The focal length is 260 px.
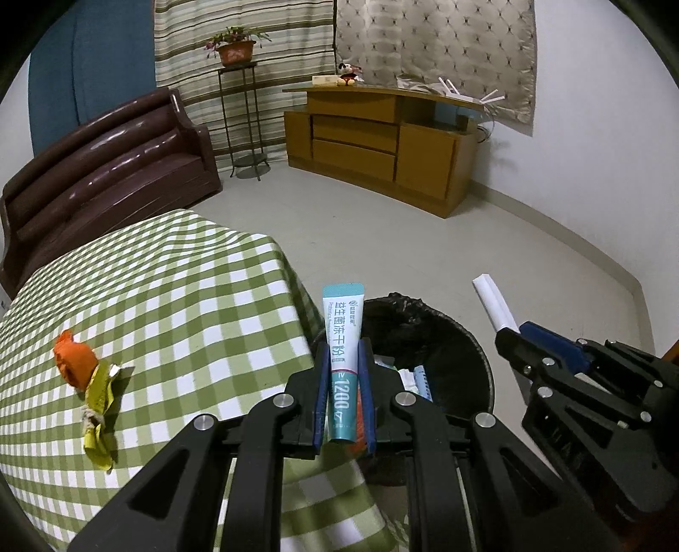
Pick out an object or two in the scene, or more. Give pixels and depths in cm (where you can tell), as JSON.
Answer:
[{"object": "teal printed tube", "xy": [341, 335], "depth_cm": 13.1}, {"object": "sofa", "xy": [106, 169]}, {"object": "bin", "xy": [475, 352], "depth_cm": 28.2}]

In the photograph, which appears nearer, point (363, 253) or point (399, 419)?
point (399, 419)

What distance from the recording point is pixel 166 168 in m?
1.321

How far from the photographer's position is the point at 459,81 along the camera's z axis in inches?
43.25

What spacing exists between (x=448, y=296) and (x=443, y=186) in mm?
628

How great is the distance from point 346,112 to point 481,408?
5.047 ft

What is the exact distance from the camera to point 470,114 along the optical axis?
1.219 meters

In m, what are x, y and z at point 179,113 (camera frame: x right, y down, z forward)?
(-1.288, -1.352, 1.398)

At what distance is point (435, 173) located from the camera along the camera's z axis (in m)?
1.197

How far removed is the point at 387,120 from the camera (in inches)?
45.43

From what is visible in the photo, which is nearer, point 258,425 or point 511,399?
point 258,425

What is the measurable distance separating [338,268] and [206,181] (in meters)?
1.236

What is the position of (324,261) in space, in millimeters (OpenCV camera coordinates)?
(-83, -106, 1100)

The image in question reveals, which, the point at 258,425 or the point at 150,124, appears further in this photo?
the point at 150,124

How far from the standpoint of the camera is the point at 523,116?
3.280 ft

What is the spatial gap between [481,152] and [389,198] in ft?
2.330

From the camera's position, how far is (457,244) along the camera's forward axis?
1.185m

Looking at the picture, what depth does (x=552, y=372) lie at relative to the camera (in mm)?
82
